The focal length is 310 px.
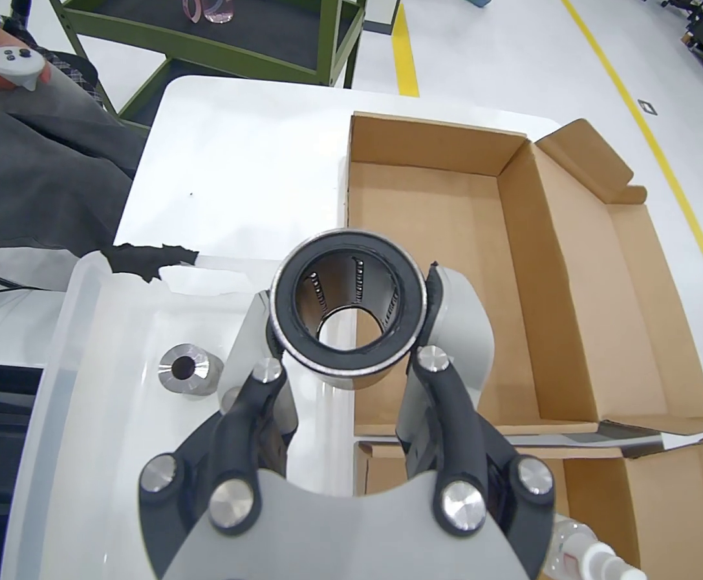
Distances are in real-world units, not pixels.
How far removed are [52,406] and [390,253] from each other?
228mm

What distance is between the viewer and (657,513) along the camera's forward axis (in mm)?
228

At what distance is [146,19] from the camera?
2.357ft

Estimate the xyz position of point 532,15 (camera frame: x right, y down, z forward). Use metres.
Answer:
(1.172, -1.794, 1.833)

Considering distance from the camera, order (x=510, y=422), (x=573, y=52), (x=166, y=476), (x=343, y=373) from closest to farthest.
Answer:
(x=166, y=476) < (x=343, y=373) < (x=510, y=422) < (x=573, y=52)

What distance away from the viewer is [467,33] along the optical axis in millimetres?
1613

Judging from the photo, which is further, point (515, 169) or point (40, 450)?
point (515, 169)

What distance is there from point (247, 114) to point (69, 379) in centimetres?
36.2

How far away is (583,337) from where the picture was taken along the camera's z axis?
0.870ft

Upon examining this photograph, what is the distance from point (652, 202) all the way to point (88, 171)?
6.574 ft

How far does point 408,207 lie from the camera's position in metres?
0.37

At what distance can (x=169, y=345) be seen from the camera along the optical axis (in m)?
0.29

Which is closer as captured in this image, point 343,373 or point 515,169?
point 343,373

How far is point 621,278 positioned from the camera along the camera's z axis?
0.37 meters

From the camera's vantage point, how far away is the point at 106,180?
0.44m

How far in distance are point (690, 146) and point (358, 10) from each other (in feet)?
6.96

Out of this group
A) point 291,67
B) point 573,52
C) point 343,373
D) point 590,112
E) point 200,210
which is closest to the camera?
point 343,373

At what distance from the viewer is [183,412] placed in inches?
10.82

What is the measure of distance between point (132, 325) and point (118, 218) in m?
0.26

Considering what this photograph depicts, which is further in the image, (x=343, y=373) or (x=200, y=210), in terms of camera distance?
(x=200, y=210)

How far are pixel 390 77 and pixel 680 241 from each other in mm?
1526

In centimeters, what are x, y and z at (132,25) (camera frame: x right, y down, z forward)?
(-48.6, -58.3, 64.2)

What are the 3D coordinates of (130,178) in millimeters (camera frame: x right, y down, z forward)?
(-349, -176, 483)
